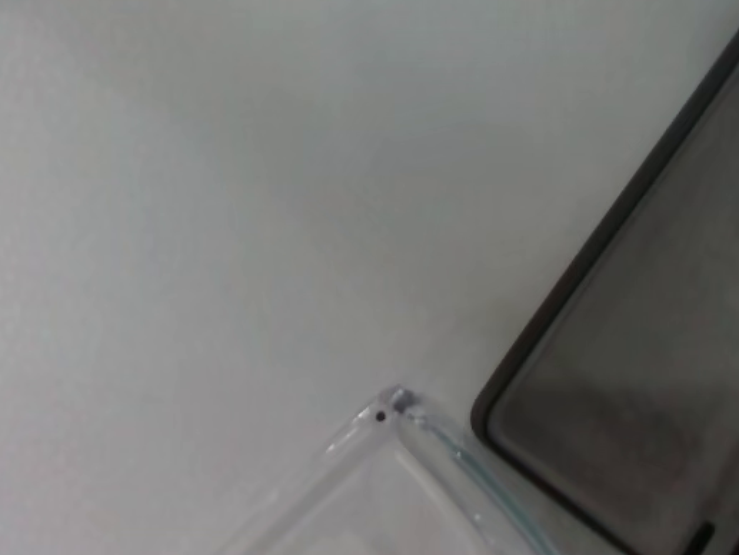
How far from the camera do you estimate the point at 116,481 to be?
231mm

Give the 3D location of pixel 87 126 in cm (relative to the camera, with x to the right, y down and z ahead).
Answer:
(-7.4, -4.0, 23.3)

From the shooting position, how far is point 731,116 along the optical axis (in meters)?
0.261

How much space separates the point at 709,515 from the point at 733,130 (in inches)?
4.53

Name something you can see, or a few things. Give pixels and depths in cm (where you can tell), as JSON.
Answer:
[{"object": "case", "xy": [681, 341], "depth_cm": 25.4}, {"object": "glasses", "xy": [395, 411]}]

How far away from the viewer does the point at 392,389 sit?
24.5cm

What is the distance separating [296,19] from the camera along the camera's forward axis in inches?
9.61

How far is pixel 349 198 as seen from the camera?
0.245m

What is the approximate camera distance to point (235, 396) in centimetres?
23.7

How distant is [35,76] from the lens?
23.1 cm

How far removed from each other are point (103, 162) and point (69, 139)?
0.010 metres

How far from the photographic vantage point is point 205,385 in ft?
0.775

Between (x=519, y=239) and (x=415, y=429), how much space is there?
0.208 ft

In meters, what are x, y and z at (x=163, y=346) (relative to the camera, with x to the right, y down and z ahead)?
(-0.055, 0.018, 0.234)

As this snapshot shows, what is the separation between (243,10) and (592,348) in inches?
5.41
